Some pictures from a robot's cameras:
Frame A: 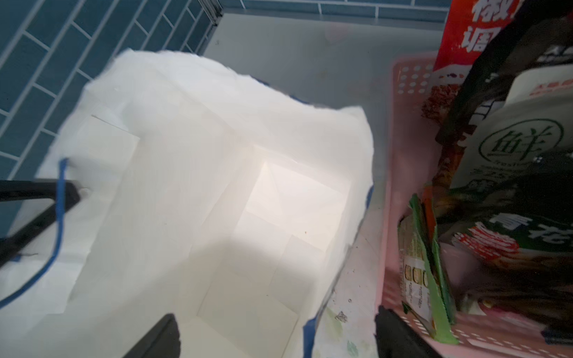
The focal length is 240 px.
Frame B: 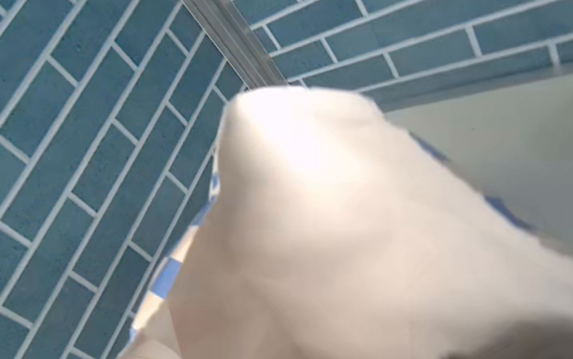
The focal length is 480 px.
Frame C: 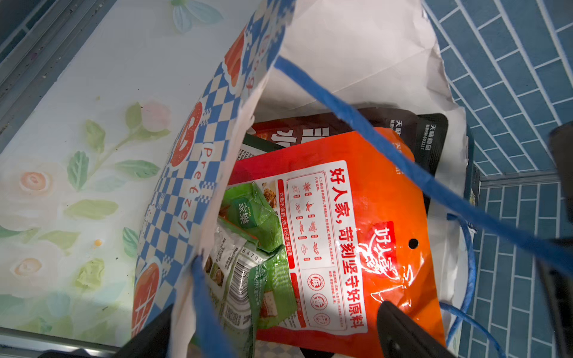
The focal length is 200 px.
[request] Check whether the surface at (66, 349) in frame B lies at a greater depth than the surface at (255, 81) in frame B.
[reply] No
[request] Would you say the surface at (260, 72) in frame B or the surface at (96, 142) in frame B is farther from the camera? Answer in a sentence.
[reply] The surface at (260, 72) in frame B is the farther one.
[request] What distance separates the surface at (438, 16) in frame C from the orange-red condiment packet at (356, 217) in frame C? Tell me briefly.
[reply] Around 540 mm, point to point.
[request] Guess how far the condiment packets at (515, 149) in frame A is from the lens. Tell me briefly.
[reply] Roughly 206 mm.
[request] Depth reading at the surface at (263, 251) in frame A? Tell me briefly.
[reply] Maybe 386 mm.
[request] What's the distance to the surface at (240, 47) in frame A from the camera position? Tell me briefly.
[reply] 583 mm from the camera.
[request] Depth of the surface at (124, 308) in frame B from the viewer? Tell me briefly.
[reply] Approximately 492 mm.
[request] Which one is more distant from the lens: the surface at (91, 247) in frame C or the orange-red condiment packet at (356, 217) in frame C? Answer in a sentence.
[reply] The surface at (91, 247) in frame C is the farther one.
